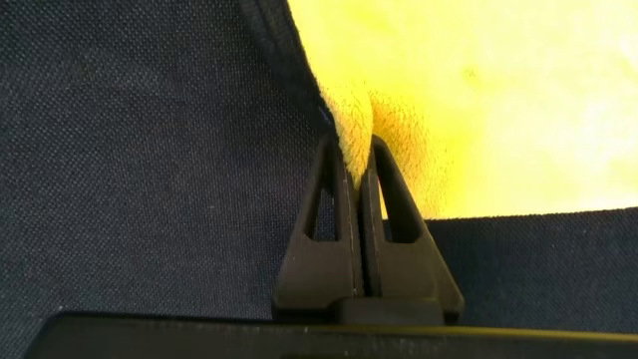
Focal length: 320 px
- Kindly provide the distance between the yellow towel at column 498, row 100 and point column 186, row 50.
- 14 cm
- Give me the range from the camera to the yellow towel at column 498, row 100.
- 14 cm
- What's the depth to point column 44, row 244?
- 14 cm
